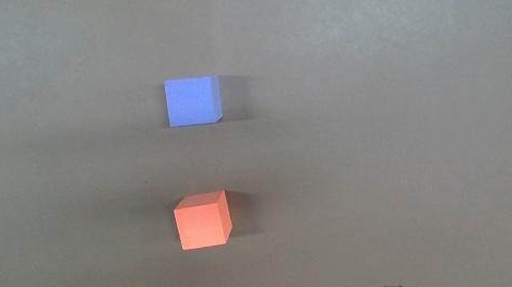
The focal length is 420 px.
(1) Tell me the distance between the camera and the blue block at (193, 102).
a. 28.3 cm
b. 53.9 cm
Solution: b. 53.9 cm
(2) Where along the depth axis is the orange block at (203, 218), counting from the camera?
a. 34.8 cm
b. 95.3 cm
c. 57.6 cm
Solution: c. 57.6 cm
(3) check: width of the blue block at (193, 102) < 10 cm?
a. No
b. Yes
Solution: b. Yes
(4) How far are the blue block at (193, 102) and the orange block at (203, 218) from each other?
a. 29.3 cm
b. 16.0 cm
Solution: b. 16.0 cm
